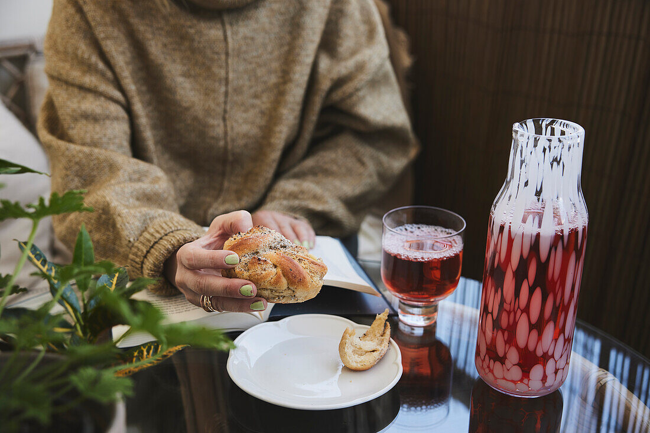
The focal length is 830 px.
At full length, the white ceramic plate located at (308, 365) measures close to 6.3 inches.
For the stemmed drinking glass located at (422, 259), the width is 3.2 inches.
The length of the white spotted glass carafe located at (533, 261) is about 9.4 inches.
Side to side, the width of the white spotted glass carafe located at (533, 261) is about 3.2 inches.
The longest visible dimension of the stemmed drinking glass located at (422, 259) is 4.8 inches.
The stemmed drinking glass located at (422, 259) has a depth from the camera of 32.3 inches.
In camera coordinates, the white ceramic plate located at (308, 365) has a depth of 30.9 inches.
